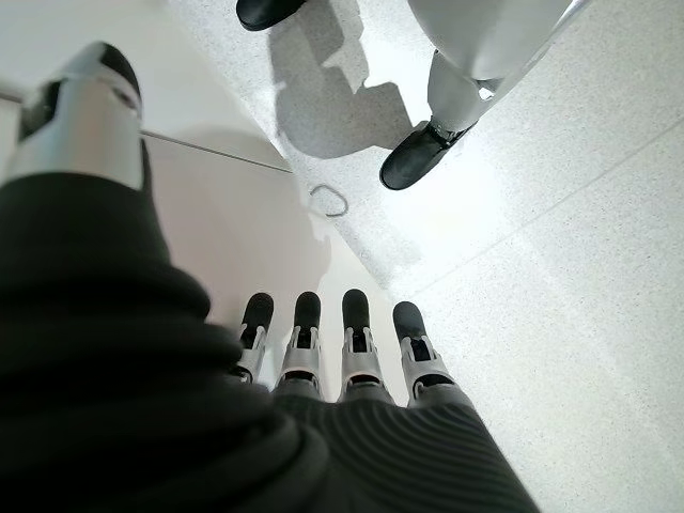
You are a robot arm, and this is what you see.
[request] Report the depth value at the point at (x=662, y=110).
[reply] 52.2 cm.
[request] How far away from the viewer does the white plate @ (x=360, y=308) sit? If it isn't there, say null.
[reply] null
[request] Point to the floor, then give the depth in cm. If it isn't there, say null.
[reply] (x=556, y=267), 56.6 cm
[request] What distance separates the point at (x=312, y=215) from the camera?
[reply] 44.0 cm.
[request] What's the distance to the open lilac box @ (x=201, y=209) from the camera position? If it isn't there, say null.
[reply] null
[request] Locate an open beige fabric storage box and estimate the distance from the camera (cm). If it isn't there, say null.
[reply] null
